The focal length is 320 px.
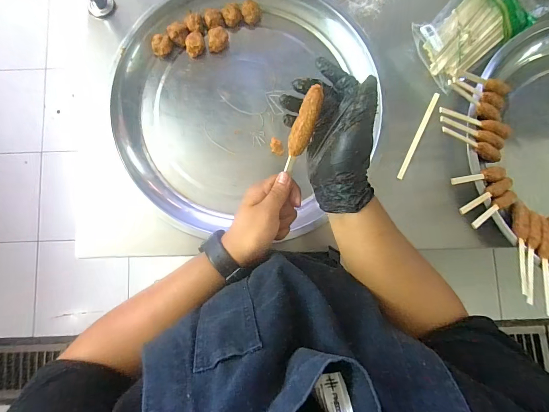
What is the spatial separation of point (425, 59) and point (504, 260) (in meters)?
0.379

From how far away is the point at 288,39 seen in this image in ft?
1.983

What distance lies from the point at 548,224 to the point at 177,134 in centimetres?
65.9

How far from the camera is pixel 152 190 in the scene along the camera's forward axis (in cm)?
52.6

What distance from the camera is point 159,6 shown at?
0.546m

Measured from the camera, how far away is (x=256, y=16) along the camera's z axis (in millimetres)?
587

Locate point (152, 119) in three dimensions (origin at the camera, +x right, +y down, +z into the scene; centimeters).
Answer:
(-22.1, -15.6, 55.0)

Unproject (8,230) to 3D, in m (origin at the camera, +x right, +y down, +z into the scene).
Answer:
(-1.237, 0.113, 1.388)

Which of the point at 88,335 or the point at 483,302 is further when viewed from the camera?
the point at 483,302

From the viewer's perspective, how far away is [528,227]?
1.844ft

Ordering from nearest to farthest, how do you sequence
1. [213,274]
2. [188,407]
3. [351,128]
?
[188,407], [351,128], [213,274]

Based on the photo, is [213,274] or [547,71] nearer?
[213,274]

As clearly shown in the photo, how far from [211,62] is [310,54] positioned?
0.618 feet

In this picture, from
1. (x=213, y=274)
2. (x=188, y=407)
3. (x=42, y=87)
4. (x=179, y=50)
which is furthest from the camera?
(x=42, y=87)

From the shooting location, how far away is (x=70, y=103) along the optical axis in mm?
1438

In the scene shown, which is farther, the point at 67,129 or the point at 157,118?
the point at 67,129

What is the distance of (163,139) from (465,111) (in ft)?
1.780

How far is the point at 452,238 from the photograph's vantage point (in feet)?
1.883

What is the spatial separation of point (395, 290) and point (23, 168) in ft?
5.561

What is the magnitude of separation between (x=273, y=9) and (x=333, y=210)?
451mm

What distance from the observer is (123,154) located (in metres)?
0.516

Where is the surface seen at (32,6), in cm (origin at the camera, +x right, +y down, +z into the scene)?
(-119.7, -98.5, 144.0)

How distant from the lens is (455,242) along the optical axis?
0.572 m
